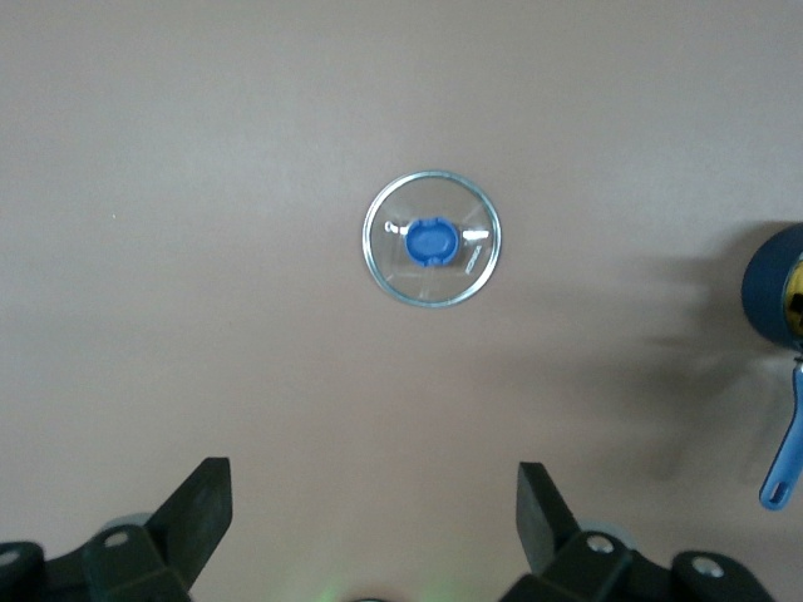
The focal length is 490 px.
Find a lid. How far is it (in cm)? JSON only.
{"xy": [430, 231], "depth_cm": 56.2}
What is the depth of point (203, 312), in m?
0.648
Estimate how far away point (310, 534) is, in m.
0.689
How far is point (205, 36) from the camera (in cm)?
59.3
